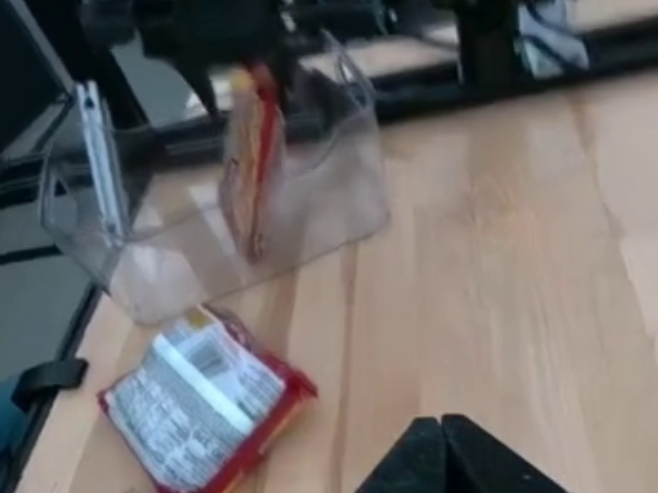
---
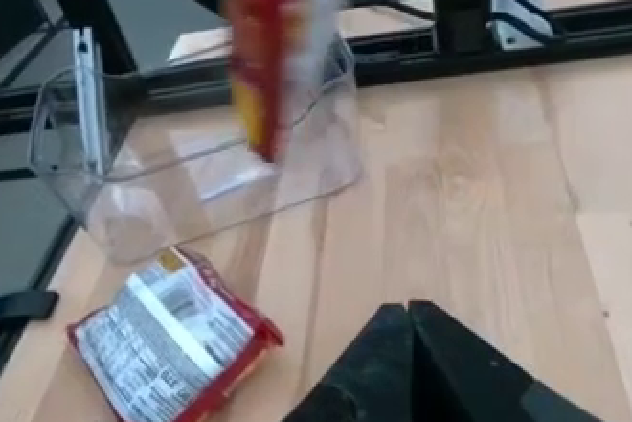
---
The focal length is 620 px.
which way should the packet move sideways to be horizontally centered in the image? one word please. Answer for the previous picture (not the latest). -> right
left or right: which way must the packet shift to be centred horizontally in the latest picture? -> right
